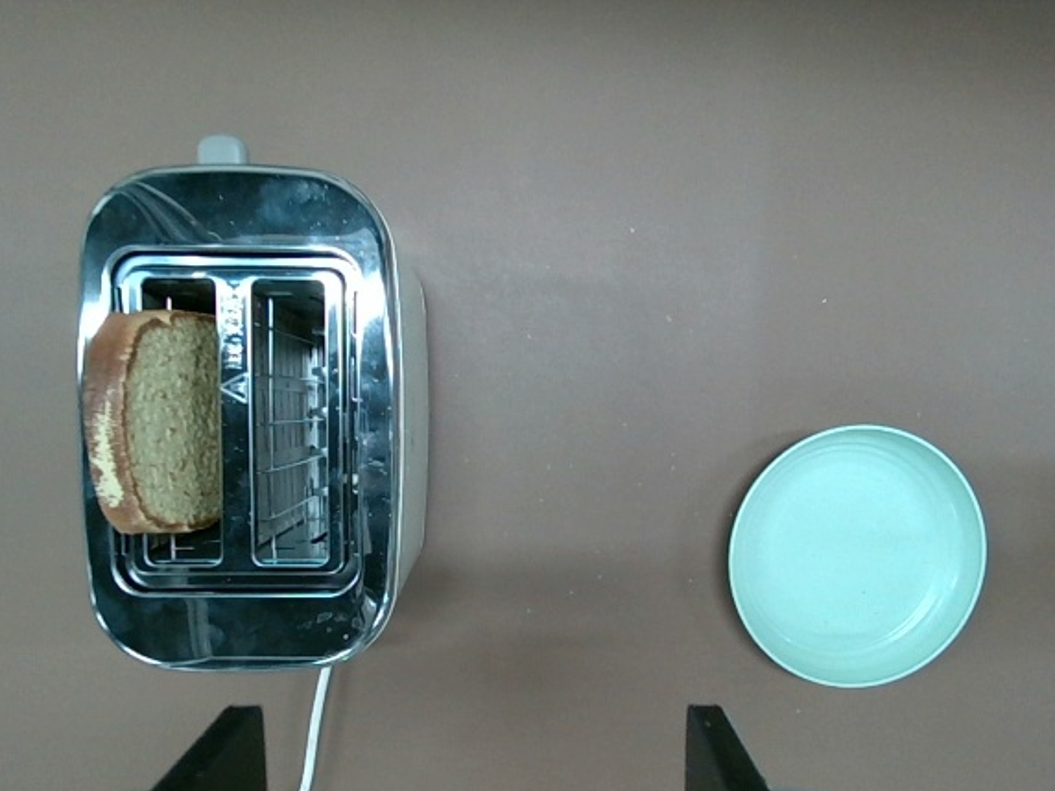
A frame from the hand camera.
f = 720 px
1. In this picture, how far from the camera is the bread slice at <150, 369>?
31.6 centimetres or so.
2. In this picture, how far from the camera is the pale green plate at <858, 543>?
54.8 centimetres or so.
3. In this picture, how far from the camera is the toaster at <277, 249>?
33.8 centimetres or so.
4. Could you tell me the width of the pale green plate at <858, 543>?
19.6 centimetres or so.
